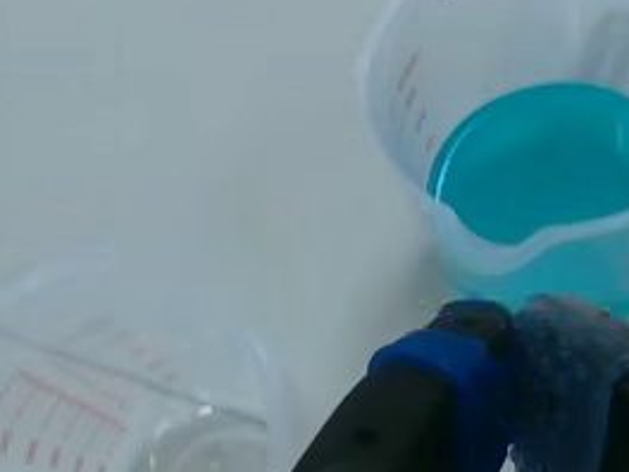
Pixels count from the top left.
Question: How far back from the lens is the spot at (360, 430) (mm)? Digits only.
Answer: 94

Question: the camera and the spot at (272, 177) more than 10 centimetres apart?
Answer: yes

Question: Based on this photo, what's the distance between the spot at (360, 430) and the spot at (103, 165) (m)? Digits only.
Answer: 0.283

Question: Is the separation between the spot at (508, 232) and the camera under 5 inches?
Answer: no

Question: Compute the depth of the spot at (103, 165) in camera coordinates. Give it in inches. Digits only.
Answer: 14.2

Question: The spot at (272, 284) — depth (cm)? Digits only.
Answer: 31.9

